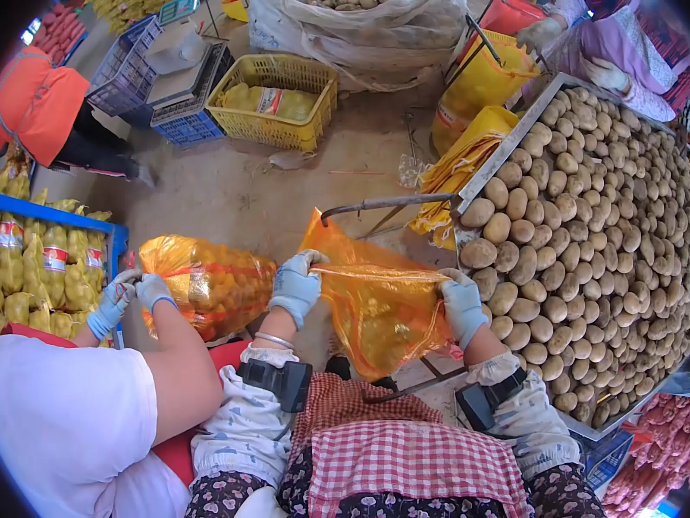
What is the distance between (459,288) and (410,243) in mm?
846

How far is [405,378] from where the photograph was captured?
106.3 centimetres

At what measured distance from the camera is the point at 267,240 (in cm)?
113.4

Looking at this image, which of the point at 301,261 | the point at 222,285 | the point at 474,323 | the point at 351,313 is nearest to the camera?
the point at 474,323

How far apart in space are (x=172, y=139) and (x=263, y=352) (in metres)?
1.37

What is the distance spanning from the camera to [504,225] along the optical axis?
398mm

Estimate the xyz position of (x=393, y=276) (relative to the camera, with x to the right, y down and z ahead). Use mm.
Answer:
(70, 25, 379)

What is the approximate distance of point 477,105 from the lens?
74.4 centimetres

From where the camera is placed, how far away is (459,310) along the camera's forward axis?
1.085ft

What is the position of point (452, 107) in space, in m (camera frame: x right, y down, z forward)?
(0.389, -0.564, 0.802)

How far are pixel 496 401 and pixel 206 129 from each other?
1.45m

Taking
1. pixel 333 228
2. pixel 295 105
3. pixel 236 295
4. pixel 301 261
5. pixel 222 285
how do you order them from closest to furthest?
pixel 301 261
pixel 333 228
pixel 222 285
pixel 236 295
pixel 295 105

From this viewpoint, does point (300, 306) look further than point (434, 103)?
No

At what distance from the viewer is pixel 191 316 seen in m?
0.53

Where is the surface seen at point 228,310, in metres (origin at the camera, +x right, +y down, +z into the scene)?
(-0.313, 0.135, 0.655)

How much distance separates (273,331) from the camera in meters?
0.36

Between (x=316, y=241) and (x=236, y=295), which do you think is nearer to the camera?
(x=316, y=241)

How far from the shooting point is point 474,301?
1.109 feet

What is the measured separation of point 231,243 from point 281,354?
93.1 cm

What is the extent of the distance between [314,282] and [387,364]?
0.19m

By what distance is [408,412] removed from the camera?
55.9 centimetres

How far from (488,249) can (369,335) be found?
0.26 metres

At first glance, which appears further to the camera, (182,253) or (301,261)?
(182,253)
